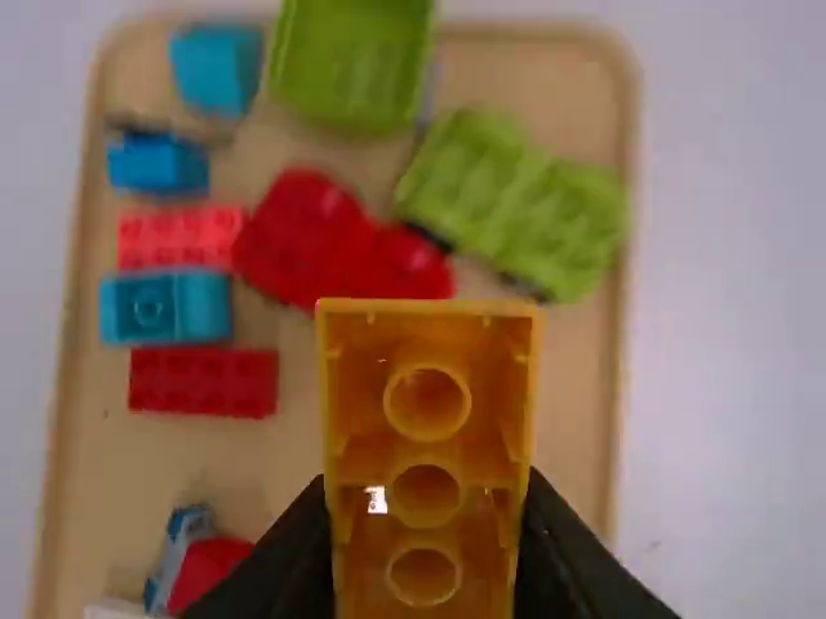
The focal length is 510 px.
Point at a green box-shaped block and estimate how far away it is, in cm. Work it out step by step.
Location: (349, 58)
Endpoints: (270, 67), (425, 67)
Apparent size = 425 - 270 = 155 px
Physical size: about 6.3 cm
Distance = focal length * physical size / apparent size = 510 * 6.3 / 155 = 20.7 cm
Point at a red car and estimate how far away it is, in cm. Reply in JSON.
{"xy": [311, 245], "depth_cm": 21.8}
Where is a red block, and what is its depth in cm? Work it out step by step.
Location: (187, 381)
Endpoints: (131, 376), (276, 385)
Apparent size = sqrt((276 - 131)^2 + (385 - 376)^2) = 145 px
Physical size: about 6.6 cm
Distance = focal length * physical size / apparent size = 510 * 6.6 / 145 = 23.2 cm
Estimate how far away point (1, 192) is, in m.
0.262
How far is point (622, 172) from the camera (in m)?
0.231
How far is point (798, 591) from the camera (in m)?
0.224
